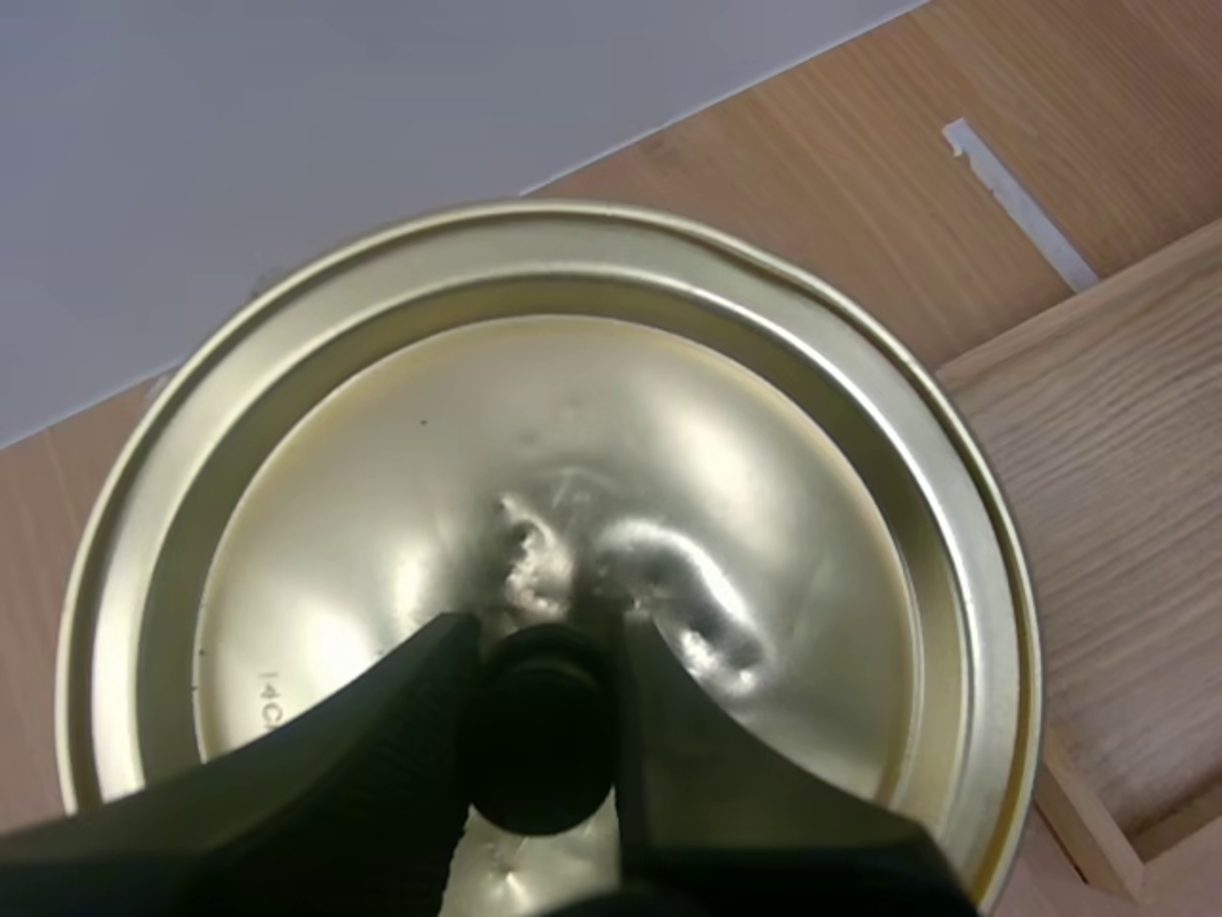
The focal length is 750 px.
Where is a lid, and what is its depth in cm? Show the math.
Position in the image: (537, 411)
Edge pixels: (110, 481), (1025, 579)
Size in the image = sqrt((1025 - 110)^2 + (579 - 481)^2) = 920 px
Physical size ≈ 16.9 cm
Depth = focal length * physical size / size in the image = 750 * 16.9 / 920 = 13.8 cm
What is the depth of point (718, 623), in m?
0.14
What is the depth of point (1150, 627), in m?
0.24
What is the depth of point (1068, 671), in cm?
23.7
